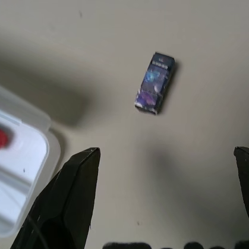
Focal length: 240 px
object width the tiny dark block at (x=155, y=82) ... 2 cm.
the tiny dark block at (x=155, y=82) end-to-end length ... 4 cm.
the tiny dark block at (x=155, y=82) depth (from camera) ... 16 cm.
